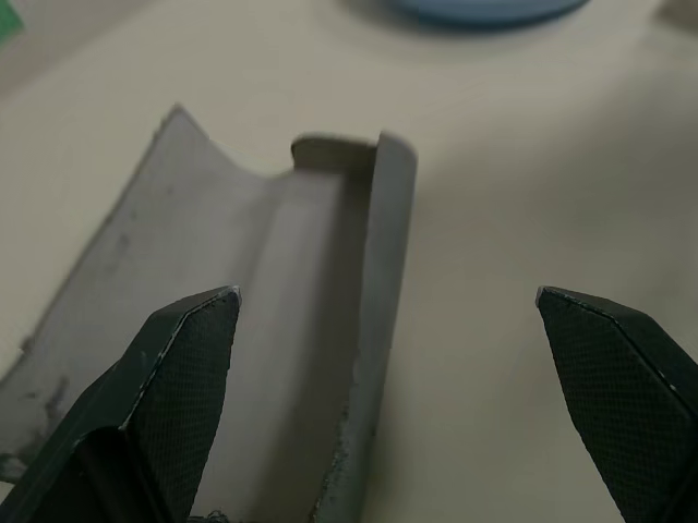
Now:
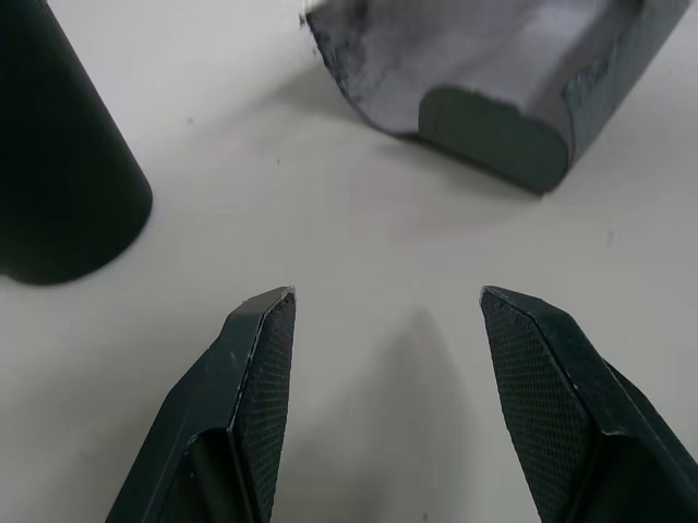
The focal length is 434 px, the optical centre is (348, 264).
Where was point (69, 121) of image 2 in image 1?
out of view
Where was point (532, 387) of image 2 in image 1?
on the gripper
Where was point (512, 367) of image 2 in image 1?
on the gripper
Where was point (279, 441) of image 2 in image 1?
on the gripper
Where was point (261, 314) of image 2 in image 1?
on the gripper
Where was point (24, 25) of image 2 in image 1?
out of view
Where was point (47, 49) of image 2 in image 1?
out of view
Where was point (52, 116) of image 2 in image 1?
out of view
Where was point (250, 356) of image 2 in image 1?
on the gripper
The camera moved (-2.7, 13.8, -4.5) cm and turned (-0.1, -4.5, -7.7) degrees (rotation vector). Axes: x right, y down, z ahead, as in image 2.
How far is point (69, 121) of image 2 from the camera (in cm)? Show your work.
Match in image 1: out of view, so can't triangulate
Depth by eye ~ 12.8 cm
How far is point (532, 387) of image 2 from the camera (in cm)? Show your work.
Match in image 1: it moves with the camera, so can't triangulate
Depth by eye ~ 7.4 cm
